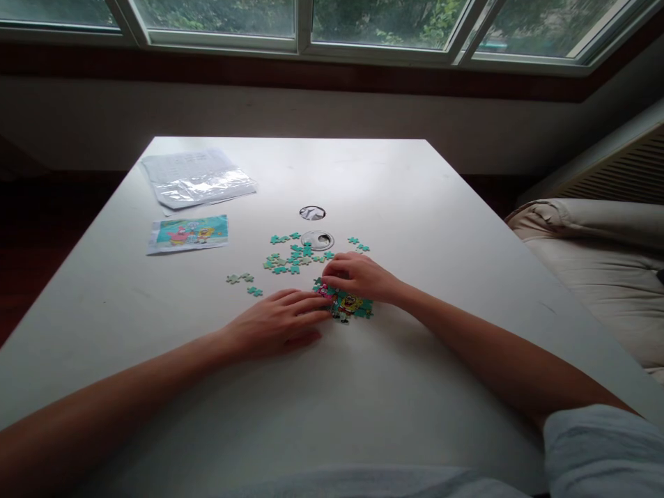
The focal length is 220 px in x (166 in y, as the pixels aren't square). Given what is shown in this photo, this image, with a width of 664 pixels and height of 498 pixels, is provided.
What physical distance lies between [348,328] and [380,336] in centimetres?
4.8

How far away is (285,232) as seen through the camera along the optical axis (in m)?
0.451

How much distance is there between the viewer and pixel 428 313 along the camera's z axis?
304 mm

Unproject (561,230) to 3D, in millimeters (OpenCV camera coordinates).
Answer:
(1089, -121, 1137)

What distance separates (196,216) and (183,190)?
0.374 feet

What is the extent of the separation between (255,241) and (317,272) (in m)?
0.153

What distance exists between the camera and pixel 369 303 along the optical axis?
0.373 meters

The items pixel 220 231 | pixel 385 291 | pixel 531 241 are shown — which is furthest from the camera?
pixel 531 241

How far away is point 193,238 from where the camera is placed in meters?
0.416

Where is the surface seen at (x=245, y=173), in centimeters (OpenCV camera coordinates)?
(-23.3, -26.7, 55.8)

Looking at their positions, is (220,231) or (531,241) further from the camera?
(531,241)

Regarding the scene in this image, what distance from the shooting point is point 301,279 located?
0.387 metres

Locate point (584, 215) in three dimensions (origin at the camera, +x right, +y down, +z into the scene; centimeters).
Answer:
(112.6, -20.0, 107.7)

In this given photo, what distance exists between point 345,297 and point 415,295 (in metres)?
0.116

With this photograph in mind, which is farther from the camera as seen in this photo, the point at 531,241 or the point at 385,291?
the point at 531,241

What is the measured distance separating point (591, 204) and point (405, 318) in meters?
1.352

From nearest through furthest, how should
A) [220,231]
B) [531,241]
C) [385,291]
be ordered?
[385,291], [220,231], [531,241]

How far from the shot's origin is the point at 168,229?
1.392 feet

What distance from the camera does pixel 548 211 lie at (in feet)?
3.760

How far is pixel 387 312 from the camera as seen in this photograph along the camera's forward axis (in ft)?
1.205

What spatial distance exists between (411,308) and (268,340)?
0.198 meters

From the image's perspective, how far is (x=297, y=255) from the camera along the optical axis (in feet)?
1.371
